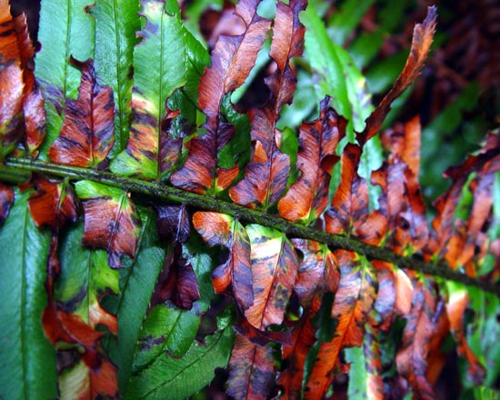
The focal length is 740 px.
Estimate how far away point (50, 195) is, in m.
0.204
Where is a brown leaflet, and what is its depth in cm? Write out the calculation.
Location: (30, 91)
Opposite edges: (23, 13), (35, 155)
Span in pixels = sqrt((35 - 23)^2 + (155 - 13)^2) = 143 px
Actual span ≈ 4.0 cm
Distance from the camera = focal length * actual span / span in pixels = 740 * 4.0 / 143 = 20.7 cm
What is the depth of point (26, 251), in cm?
20.3
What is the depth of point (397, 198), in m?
0.269
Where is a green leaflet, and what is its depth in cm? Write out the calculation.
Location: (135, 295)
Opposite edges: (121, 392), (152, 212)
Span in pixels = sqrt((152 - 121)^2 + (392 - 212)^2) = 183 px
Actual span ≈ 5.4 cm
Distance from the camera = focal length * actual span / span in pixels = 740 * 5.4 / 183 = 21.8 cm
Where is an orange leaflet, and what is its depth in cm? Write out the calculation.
Location: (405, 74)
Opposite edges: (362, 145), (435, 6)
Span in pixels = sqrt((435 - 362)^2 + (145 - 6)^2) = 157 px
Actual span ≈ 4.9 cm
Distance from the camera = focal length * actual span / span in pixels = 740 * 4.9 / 157 = 23.1 cm
